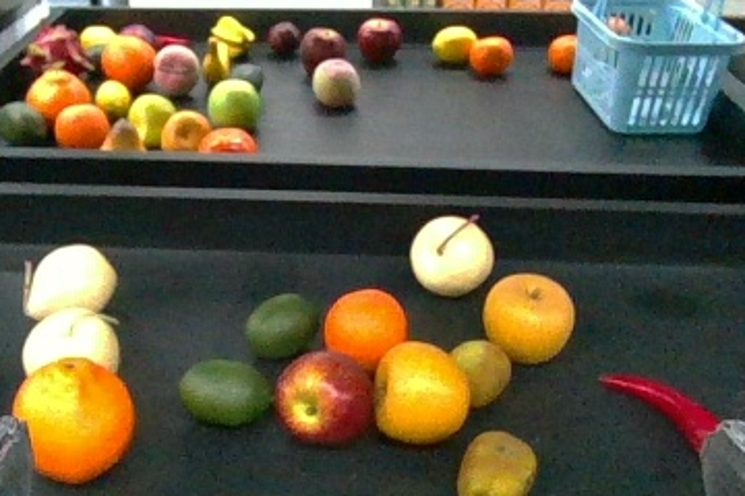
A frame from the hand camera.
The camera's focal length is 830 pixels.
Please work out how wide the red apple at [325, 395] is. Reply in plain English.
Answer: 8.2cm
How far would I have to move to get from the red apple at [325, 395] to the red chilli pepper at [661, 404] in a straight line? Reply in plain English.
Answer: Around 31.5cm, point to point.
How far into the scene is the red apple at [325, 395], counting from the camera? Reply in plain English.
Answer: About 67.7cm from the camera.
